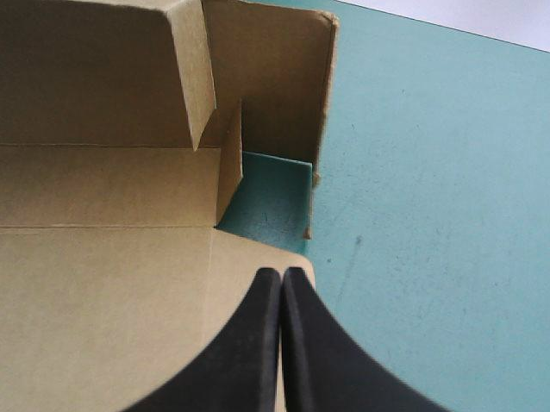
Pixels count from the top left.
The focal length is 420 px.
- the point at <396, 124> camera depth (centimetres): 49.7
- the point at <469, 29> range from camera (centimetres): 58.3
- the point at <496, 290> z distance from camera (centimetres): 40.8
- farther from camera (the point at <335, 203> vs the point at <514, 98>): point at <514, 98>
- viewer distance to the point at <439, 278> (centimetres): 41.0
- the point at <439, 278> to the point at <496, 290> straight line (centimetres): 5.4
